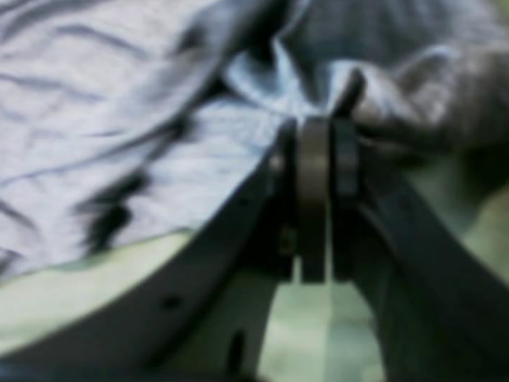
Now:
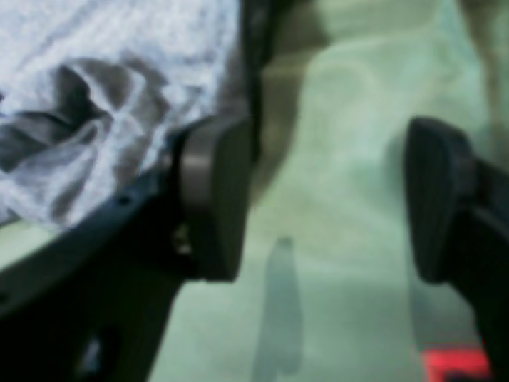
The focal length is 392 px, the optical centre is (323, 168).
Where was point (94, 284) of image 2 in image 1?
on the gripper
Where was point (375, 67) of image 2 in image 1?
hidden
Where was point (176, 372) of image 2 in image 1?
out of view
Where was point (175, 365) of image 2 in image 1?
out of view
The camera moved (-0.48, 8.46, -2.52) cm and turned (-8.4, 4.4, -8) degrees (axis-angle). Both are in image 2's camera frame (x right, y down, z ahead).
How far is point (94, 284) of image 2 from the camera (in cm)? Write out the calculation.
Same point in image 1: it moves with the camera, so can't triangulate
Estimated depth ≈ 6.4 cm
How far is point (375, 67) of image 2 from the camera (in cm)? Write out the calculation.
Same point in image 1: hidden, so can't triangulate
Estimated depth ≈ 17.0 cm
